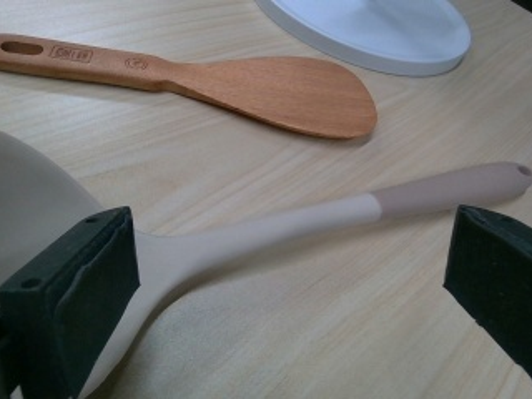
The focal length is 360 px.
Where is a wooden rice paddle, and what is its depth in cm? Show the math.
Pixel: (236, 82)
Edge pixels: (19, 35), (375, 110)
Size in pixels = √((375 - 19)² + (110 - 35)²) = 364 px
Real size ≈ 20.8 cm
Distance = focal length × real size / size in pixels = 360 × 20.8 / 364 = 20.6 cm
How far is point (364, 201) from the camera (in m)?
0.172
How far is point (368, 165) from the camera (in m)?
0.207
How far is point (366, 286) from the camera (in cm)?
16.0
